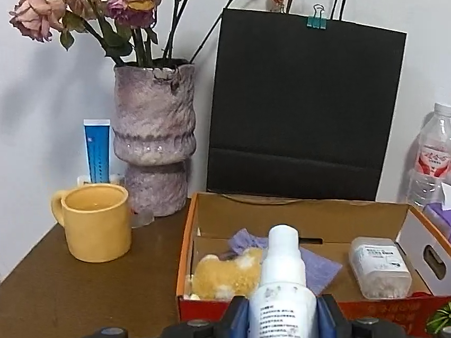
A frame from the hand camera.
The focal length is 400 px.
(1) What distance separates the white label at column 380, row 264 from the blue tube at column 98, row 151?
A) 257 mm B) 467 mm C) 848 mm D) 1540 mm
Solution: B
(2) If you stretched a string from the yellow sponge at column 229, row 275 straight to the open orange cardboard box at column 447, row 302, how long would it be?
A) 237 mm B) 108 mm
Solution: A
(3) Does the black paper bag at column 303, row 111 have a width larger than 100 mm?
A) Yes B) No
Solution: A
(4) between the blue tube at column 98, row 151 and the yellow mug at column 97, row 230 which is further from camera
A) the blue tube B) the yellow mug
Solution: A
